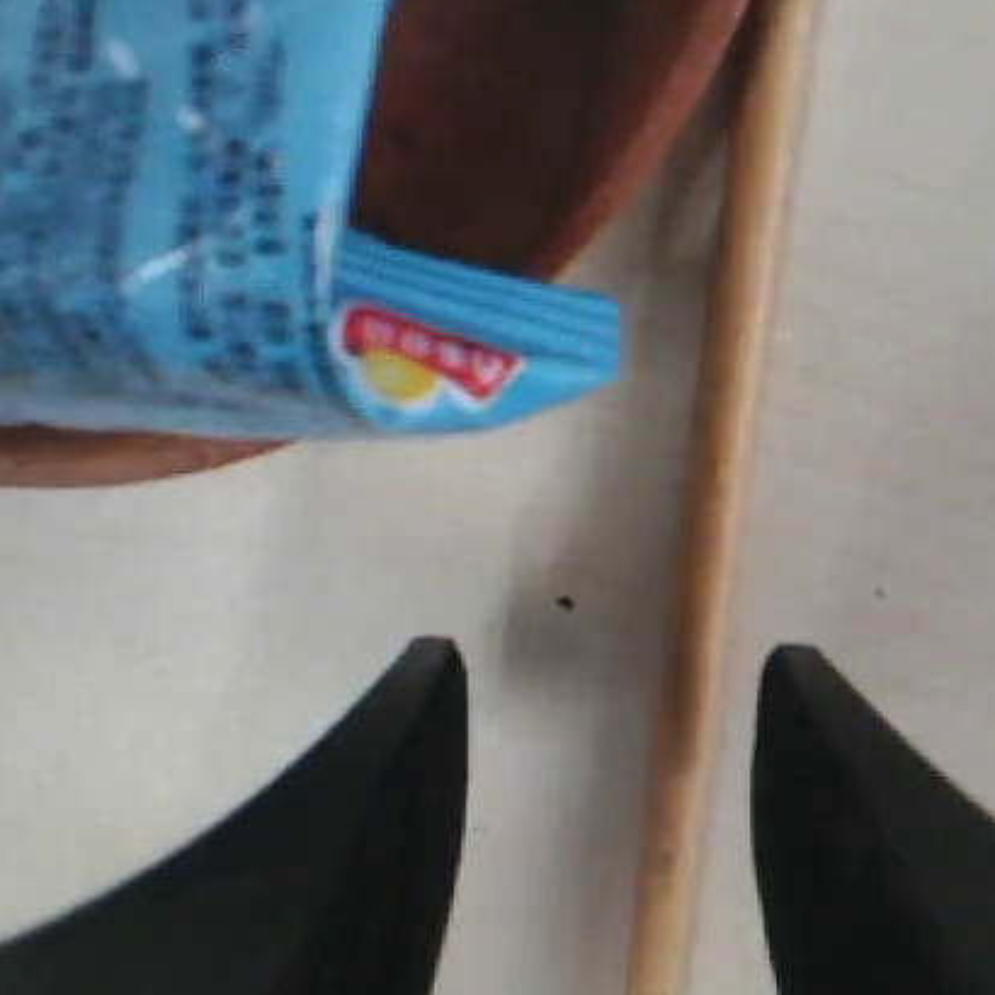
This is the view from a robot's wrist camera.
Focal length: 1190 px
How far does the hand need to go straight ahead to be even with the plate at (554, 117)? 18 millimetres
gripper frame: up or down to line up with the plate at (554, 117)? up
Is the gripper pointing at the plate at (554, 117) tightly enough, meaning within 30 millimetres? no
